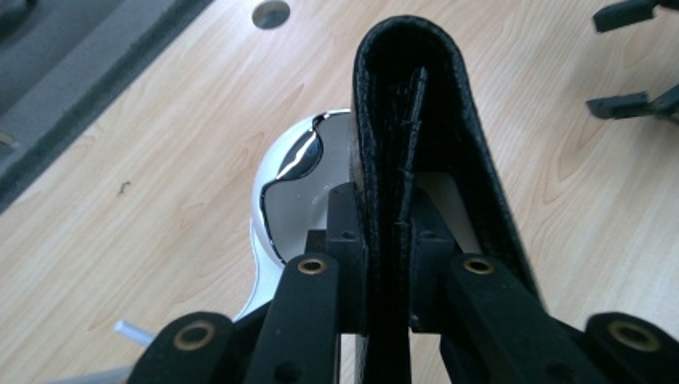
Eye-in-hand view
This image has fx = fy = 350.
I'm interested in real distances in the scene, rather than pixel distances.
### What is the distance between the spot at pixel (23, 130) and the spot at pixel (39, 71), measured point to point? Answer in a sentence.
The direct distance between the spot at pixel (23, 130) and the spot at pixel (39, 71) works out to 0.24 m.

### distance from camera to the spot at pixel (305, 53)? Answer in a sentence.
The estimated depth of the spot at pixel (305, 53) from the camera is 0.40 m.

### Which of the spot at pixel (23, 130) or the spot at pixel (588, 130) is the shorter distance from the camera? Answer in a sentence.
Of the spot at pixel (23, 130) and the spot at pixel (588, 130), nearest the camera position is the spot at pixel (588, 130).

### I'd like the distance from the camera to the spot at pixel (52, 64). Answer in a sentence.
Looking through the camera, the spot at pixel (52, 64) is about 1.22 m away.

### The spot at pixel (305, 53) is how far from the spot at pixel (29, 96)? Answer in a sentence.
Measured point to point, the spot at pixel (29, 96) and the spot at pixel (305, 53) are 1.30 m apart.

